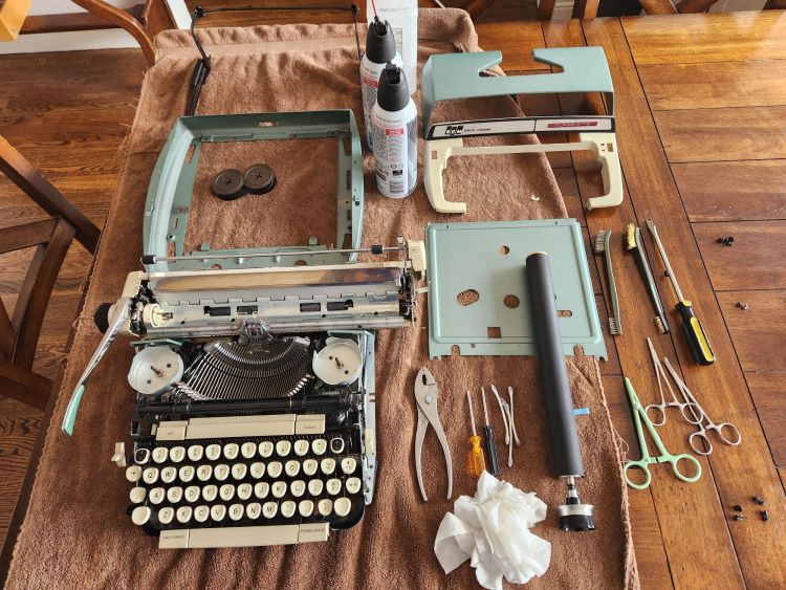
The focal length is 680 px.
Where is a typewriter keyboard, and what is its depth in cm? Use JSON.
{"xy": [245, 482], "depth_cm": 71.7}
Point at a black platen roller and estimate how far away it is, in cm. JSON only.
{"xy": [558, 393], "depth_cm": 76.1}
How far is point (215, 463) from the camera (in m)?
0.72
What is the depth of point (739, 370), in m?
0.80
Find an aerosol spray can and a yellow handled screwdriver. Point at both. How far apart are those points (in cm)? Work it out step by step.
Aerosol spray can: pixel (394, 134), depth ~ 81.9 cm
Yellow handled screwdriver: pixel (685, 310), depth ~ 82.1 cm
Difference in the image plane ~ 40.9 cm
Depth difference = 82.1 - 81.9 = 0.2 cm
Total distance = sqrt(difference in the image plane**2 + depth difference**2) = sqrt(40.9**2 + 0.2**2) = 40.9 cm
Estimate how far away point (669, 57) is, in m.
1.04
